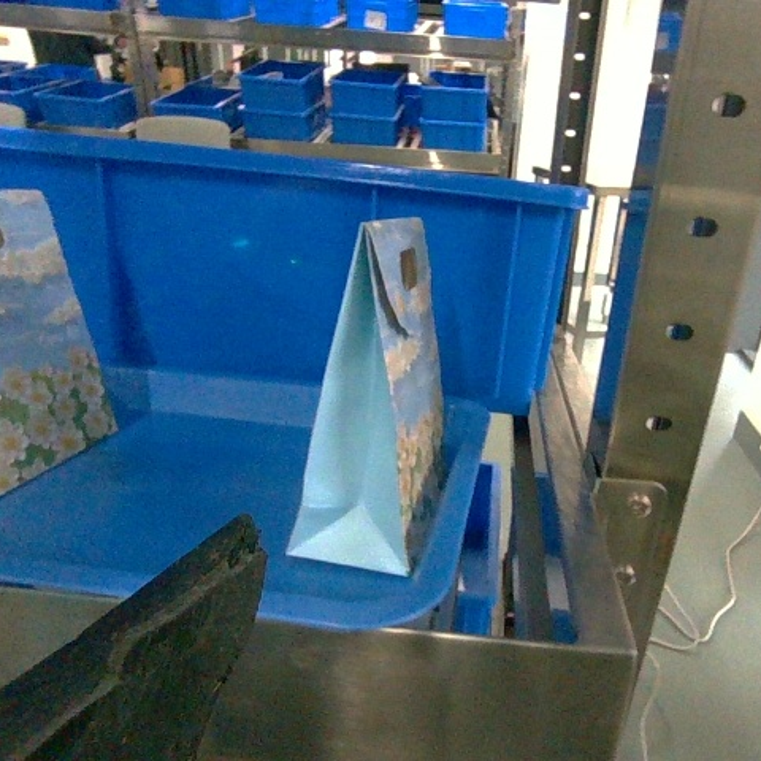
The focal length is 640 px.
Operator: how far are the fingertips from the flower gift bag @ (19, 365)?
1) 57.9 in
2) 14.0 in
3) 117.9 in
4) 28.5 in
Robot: 2
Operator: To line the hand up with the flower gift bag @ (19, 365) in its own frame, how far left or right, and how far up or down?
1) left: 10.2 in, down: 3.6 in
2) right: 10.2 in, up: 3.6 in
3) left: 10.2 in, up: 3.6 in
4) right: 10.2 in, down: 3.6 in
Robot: 1
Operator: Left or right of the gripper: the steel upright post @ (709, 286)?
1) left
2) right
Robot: 2
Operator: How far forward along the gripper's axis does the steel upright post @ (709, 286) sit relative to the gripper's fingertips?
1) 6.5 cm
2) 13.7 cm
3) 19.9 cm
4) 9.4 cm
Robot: 3
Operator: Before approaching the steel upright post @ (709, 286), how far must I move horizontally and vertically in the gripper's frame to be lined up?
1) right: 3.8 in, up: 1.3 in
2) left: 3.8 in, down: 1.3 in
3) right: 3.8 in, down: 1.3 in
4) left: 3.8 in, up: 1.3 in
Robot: 3
